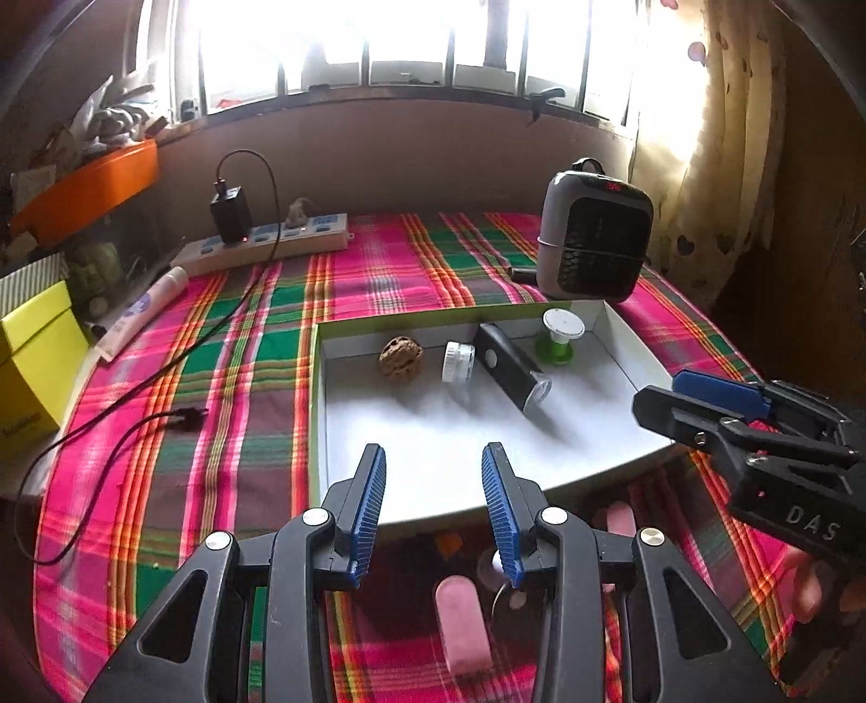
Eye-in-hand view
- If the left half of the photo were blacked out, could you still see the grey heater near (596, 238)?
A) yes B) no
- A
- Someone named the side of the small white jar near (458, 362) that the black charger near (231, 214) is on and got it right. Which side did they name, left or right?
A) left B) right
- A
- A scan reads the image's pixels row by row starting from the bottom. Which does it reach first, the brown walnut near (401, 359) or the grey heater near (596, 238)?
A) the grey heater B) the brown walnut
- B
- Which thirds line could the grey heater near (596, 238) reach without crossing the centre of the frame: left or right?
A) right B) left
- A
- With focus locked on the pink eraser-like block near (464, 625), does the small white jar near (458, 362) sit in front of the focus or behind the focus?
A) behind the focus B) in front of the focus
- A
- If a robot misplaced the black charger near (231, 214) onto the brown walnut near (401, 359)'s location, which direction in the image fixes it, right or left?
A) right B) left
- B
